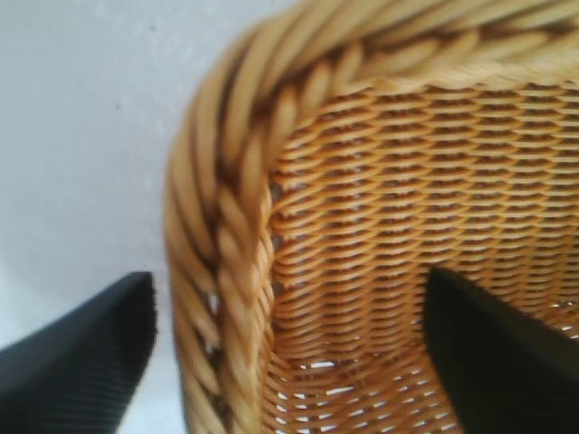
The camera sees pixel (92, 400) at a depth of 0.078m.
Between pixel (387, 387) and pixel (45, 238), the lens is nearest to pixel (45, 238).
The depth of pixel (310, 264) is 0.177m.
The distance between the camera and pixel (35, 242) comes out to 0.167m.
Along the camera's viewing axis, pixel (560, 113) is 0.187m out.
The estimated depth of pixel (154, 166) from the camera is 0.170m.
